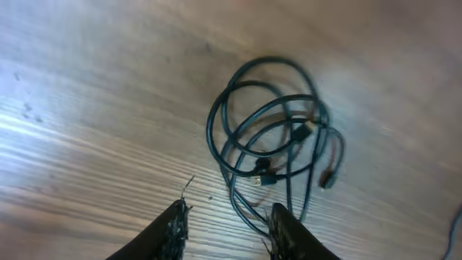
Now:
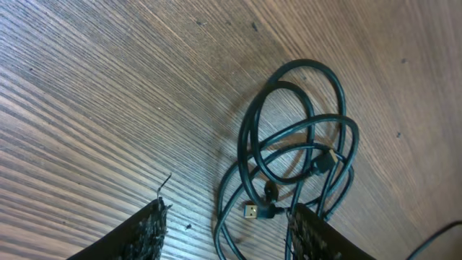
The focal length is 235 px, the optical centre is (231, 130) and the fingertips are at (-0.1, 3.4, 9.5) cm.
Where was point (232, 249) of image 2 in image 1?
[250, 211]
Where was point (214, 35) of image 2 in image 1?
[181, 64]
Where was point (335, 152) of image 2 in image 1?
[313, 121]
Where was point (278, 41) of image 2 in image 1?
[230, 51]
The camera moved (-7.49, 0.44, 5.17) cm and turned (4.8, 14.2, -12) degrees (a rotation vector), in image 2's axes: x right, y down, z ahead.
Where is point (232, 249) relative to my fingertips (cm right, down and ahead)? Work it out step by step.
In image 1: (250, 211)
Lens distortion: small
Corrected for the turn = (250, 211) rotated by (-4.8, -14.2, 12) degrees = (171, 232)
Disparity in x = 171 - 232 = -61 px
Pixels from centre = 171 - 231 = -60 px
Depth = (focal length · move right - pixels from centre · move ahead) / disparity = (235 · (-7.49) - (-60) · 5.17) / (-61) = (-1760.15 - (-310.2)) / (-61) = -1449.95 / (-61) = 23.8 cm
Right of the camera = (x - centre x) · depth / focal length = (232 - 231) · 23.8 / 235 = 0.1 cm
Down from the camera = (y - centre y) · depth / focal length = (249 - 130) · 23.8 / 235 = 12.1 cm
Offset = (right, down, depth) - fingertips = (0.1, 12.1, 23.8) - (-0.1, 3.4, 9.5) = (0.2, 8.7, 14.3) cm
If I closed now, would that point be between the fingertips? no
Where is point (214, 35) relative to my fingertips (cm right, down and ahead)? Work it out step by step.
In image 1: (181, 64)
Lens distortion: small
Corrected for the turn = (181, 64) rotated by (-4.8, -14.2, 12) degrees = (132, 65)
Disparity in x = 132 - 214 = -82 px
Pixels from centre = 132 - 231 = -99 px
Depth = (focal length · move right - pixels from centre · move ahead) / disparity = (235 · (-7.49) - (-99) · 5.17) / (-82) = (-1760.15 - (-511.83)) / (-82) = -1248.32 / (-82) = 15.2 cm
Right of the camera = (x - centre x) · depth / focal length = (214 - 231) · 15.2 / 235 = -1.1 cm
Down from the camera = (y - centre y) · depth / focal length = (35 - 130) · 15.2 / 235 = -6.1 cm
Offset = (right, down, depth) - fingertips = (-1.1, -6.1, 15.2) - (-0.1, 3.4, 9.5) = (-1.0, -9.5, 5.7) cm
If I closed now, would that point be between the fingertips? no
